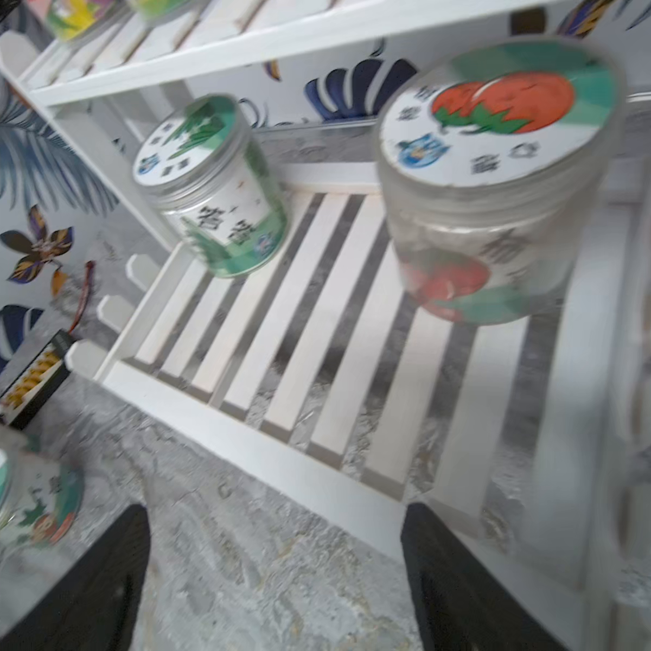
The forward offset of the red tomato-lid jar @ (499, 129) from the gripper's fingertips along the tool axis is 3.2 in.
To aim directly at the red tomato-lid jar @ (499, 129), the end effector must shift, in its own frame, up.
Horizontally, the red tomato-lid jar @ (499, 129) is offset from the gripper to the right.
